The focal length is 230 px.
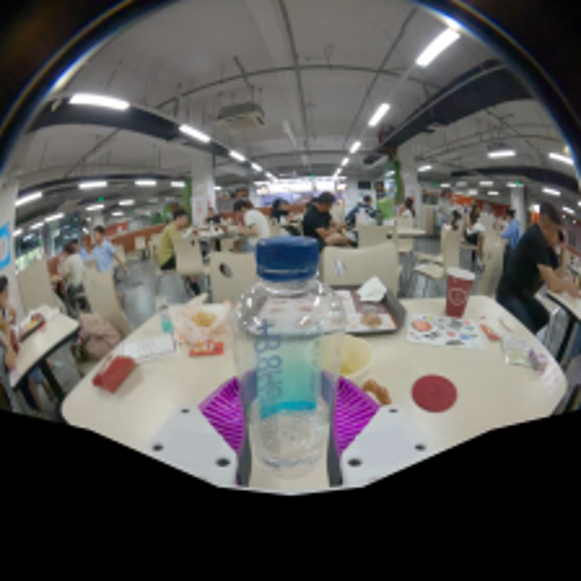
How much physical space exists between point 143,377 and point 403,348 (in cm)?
55.2

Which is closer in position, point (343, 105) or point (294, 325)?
point (294, 325)

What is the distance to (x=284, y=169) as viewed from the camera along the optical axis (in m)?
7.106

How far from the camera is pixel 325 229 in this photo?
263.0 centimetres

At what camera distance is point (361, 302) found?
2.118 ft

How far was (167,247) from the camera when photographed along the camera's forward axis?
2.506m

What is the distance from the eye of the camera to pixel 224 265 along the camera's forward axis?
0.931 metres

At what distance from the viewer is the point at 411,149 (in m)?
4.992

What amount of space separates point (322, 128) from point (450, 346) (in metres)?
6.255

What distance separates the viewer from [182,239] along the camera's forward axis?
2.140 meters

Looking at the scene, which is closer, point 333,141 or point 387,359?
point 387,359

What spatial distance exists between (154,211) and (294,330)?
8.371 metres

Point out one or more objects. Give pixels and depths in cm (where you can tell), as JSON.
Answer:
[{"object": "clear plastic water bottle", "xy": [286, 351]}, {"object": "pale table", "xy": [156, 390], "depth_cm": 34.3}, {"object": "red cup", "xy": [460, 291], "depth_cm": 47.1}]

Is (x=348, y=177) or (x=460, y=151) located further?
(x=348, y=177)

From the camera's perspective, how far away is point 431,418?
0.248 m

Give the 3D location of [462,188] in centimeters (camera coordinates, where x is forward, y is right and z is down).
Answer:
(509.4, 550.8, -325.9)

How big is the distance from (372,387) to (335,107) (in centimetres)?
538.8

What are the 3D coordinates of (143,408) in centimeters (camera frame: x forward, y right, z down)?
(29.4, -26.4, 21.3)
